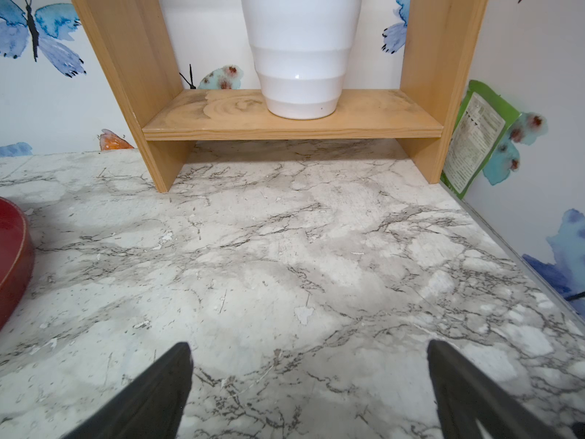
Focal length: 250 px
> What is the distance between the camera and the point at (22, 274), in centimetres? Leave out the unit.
21.6
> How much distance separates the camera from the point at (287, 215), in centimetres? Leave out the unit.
29.1
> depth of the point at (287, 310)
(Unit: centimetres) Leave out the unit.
20.5
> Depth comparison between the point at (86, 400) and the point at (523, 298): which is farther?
point at (523, 298)
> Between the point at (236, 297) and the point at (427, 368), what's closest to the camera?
point at (427, 368)
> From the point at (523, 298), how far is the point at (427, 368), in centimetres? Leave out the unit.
11.9
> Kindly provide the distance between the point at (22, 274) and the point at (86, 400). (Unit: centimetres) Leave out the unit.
12.5
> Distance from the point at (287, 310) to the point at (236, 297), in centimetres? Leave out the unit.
4.6
